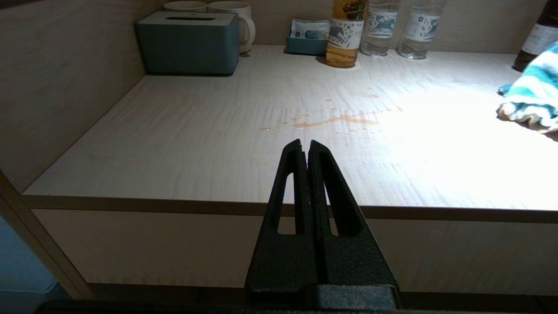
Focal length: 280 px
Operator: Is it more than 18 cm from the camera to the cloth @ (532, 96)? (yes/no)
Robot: Yes
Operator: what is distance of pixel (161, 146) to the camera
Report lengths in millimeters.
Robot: 332 mm from the camera.
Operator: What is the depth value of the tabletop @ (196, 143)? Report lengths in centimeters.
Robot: Around 33.8 cm.
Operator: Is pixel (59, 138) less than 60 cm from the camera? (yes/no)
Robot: Yes
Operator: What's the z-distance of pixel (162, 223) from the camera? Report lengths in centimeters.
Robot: It's roughly 28.9 cm from the lens.
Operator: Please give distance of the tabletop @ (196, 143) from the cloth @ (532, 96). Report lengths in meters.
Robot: ~0.488 m
